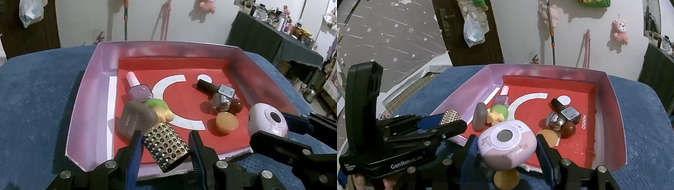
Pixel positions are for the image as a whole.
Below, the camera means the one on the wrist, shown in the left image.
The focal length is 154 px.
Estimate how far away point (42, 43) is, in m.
0.866
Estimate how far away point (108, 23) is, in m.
1.249
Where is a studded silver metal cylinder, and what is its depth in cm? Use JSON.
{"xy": [167, 147], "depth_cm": 10.3}
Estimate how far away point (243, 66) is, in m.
0.319
